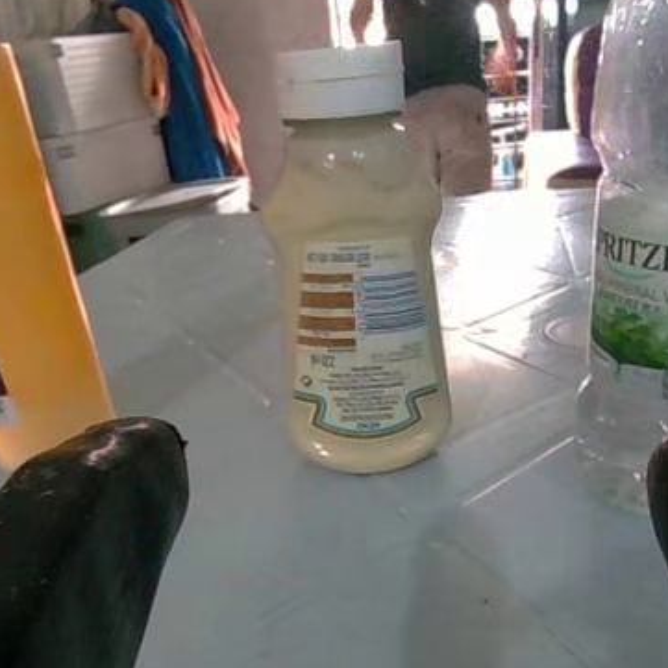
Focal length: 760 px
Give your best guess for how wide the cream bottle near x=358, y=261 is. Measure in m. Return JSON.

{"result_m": 0.050}

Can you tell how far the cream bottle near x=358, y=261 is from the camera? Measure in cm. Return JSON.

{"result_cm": 23.8}

